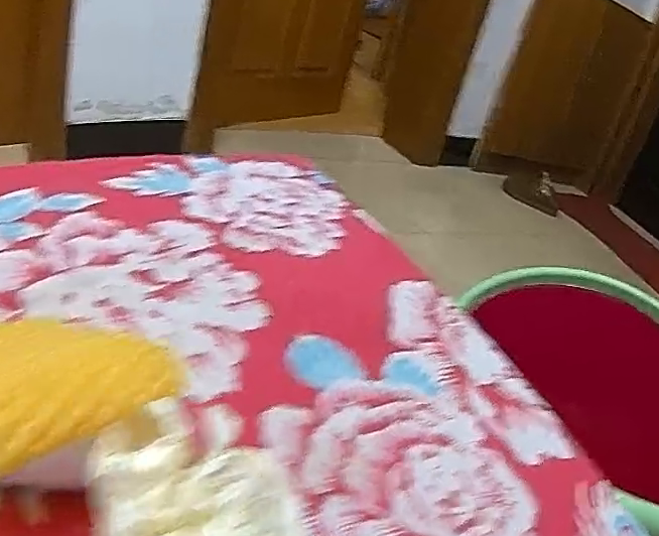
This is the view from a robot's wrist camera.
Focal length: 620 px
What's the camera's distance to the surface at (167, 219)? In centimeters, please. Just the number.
36

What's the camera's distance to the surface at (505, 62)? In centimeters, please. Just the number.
220

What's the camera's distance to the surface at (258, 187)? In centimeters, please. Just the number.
42

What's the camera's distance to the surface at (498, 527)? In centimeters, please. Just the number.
22

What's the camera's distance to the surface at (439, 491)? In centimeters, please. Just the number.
23

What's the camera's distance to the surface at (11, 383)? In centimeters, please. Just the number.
14

